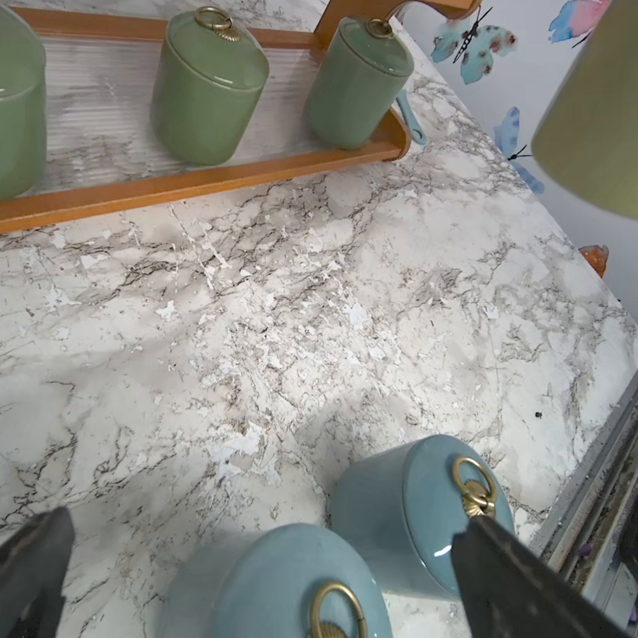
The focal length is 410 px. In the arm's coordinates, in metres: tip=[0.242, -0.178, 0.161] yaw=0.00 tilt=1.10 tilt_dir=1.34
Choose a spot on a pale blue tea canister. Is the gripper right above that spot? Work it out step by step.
Pale blue tea canister: at (283, 585)
Where the gripper would land: (141, 560)
Error right in the image ≈ 0.035 m
Error up in the image ≈ -0.010 m
Image right, in the arm's axes = (cos(yaw), sin(yaw)) = (cos(0.00), sin(0.00)) = (1.000, 0.000)
Image up, in the arm's axes = (-sin(yaw), cos(yaw)) = (0.000, 1.000)
Move = error right × image right + error up × image up = 0.035 × (1.000, 0.000) + (-0.010) × (0.000, 1.000) = (0.035, -0.010) m
Target = tip + move = (0.242, -0.178) + (0.035, -0.010) = (0.277, -0.188) m
Length of the move = √(0.035² + (-0.010)²) = 0.036 m
Lined up (within 0.02 m)? 0.036 ≥ 0.02, so no
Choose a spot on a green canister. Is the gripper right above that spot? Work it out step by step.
Green canister: at (369, 65)
Where the gripper would land: (141, 560)
Error right in the image ≈ 0.121 m
Error up in the image ≈ 0.342 m
Image right, in the arm's axes = (cos(yaw), sin(yaw)) = (cos(0.00), sin(0.00)) = (1.000, 0.000)
Image up, in the arm's axes = (-sin(yaw), cos(yaw)) = (0.000, 1.000)
Move = error right × image right + error up × image up = 0.121 × (1.000, 0.000) + 0.342 × (0.000, 1.000) = (0.121, 0.342) m
Target = tip + move = (0.242, -0.178) + (0.121, 0.342) = (0.363, 0.164) m
Length of the move = √(0.121² + 0.342²) = 0.363 m
Lined up (within 0.02 m)? 0.363 ≥ 0.02, so no
